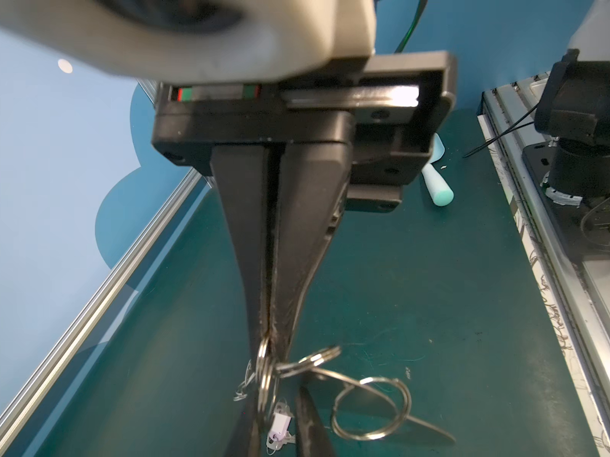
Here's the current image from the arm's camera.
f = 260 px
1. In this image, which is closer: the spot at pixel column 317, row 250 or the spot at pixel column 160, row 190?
The spot at pixel column 317, row 250.
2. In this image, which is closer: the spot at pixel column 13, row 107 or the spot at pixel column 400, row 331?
The spot at pixel column 400, row 331.
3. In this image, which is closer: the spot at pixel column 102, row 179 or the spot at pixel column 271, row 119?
The spot at pixel column 271, row 119.
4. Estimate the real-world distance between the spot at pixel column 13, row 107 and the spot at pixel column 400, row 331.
70.0 centimetres.
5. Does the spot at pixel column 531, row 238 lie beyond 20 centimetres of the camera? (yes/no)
Yes.
